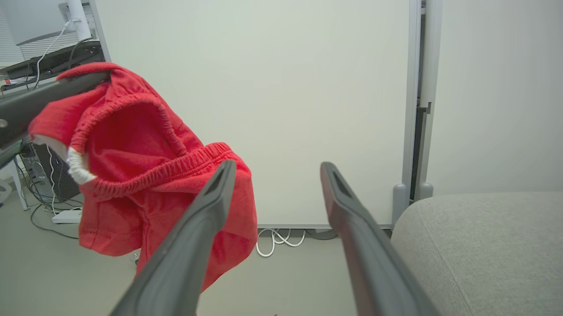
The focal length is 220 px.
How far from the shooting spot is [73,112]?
0.12m

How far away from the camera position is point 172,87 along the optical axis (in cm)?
73.2

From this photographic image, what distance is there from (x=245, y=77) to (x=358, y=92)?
1.144ft

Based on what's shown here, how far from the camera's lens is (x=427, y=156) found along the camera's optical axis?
661 millimetres

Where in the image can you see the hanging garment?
(144,175)

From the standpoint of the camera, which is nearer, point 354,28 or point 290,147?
point 354,28

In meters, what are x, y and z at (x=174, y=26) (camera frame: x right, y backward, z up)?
(-0.327, -0.659, 0.410)

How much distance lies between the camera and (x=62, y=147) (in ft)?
0.40

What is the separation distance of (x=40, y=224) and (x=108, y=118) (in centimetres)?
180.9

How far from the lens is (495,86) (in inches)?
21.89

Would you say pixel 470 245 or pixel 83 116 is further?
pixel 470 245

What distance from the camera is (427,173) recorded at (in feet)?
2.23

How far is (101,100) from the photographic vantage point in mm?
134

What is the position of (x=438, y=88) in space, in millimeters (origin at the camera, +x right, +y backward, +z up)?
(444, -588, 191)

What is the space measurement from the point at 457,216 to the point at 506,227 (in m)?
0.07

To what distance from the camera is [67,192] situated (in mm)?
1538

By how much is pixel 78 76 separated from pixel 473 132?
0.84m

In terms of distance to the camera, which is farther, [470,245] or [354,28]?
[354,28]
